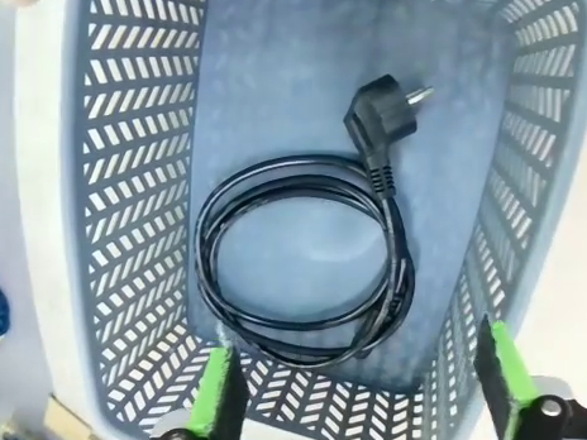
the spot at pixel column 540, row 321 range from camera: 11.5 inches
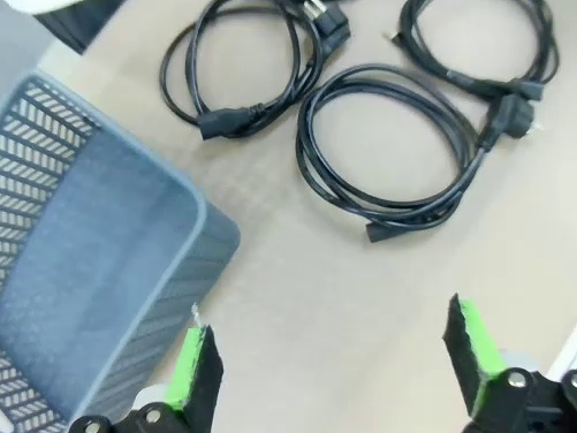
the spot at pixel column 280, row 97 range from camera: 14.3 inches
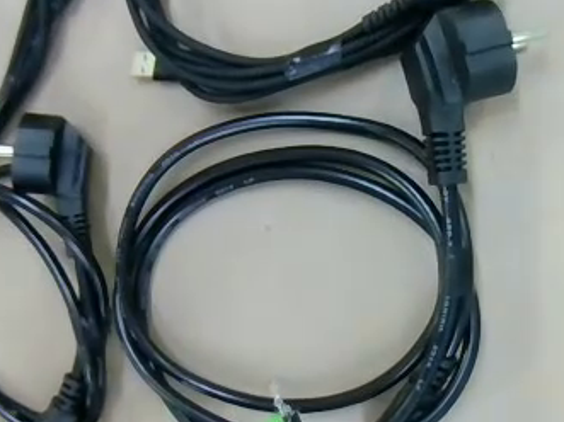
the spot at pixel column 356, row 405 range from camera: 10.3 inches
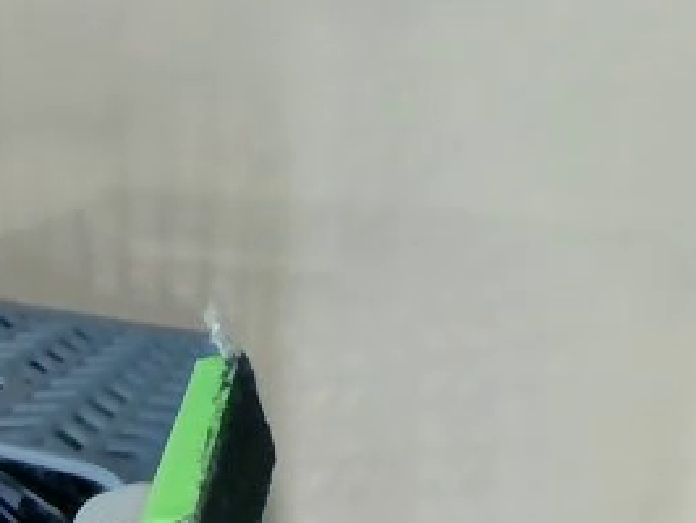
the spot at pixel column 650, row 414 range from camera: 13.0 inches
